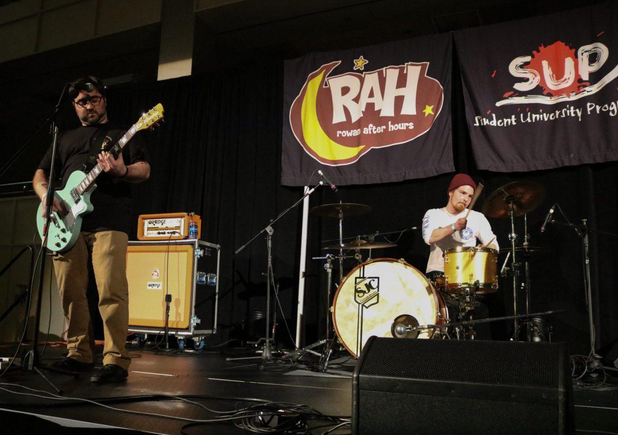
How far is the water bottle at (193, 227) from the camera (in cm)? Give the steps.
Opposite edges: (194, 212), (193, 239)
Physical size parallel to the image plane ≈ 29.1 cm
Size in pixels = √((194 - 193)² + (239 - 212)²) = 27 px
Focal length ≈ 500 px
Distance = focal length × physical size / size in pixels = 500 × 29.1 / 27 = 538.9 cm
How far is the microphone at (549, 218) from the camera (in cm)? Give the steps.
Opposite edges: (554, 204), (542, 232)
Physical size parallel to the image plane ≈ 23.6 cm
Size in pixels = √((554 - 542)² + (232 - 204)²) = 30 px
Distance = focal length × physical size / size in pixels = 500 × 23.6 / 30 = 393.3 cm
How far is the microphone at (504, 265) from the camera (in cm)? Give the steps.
Opposite edges: (508, 252), (502, 276)
Physical size parallel to the image plane ≈ 18.9 cm
Size in pixels = √((508 - 502)² + (276 - 252)²) = 25 px
Distance = focal length × physical size / size in pixels = 500 × 18.9 / 25 = 378.0 cm
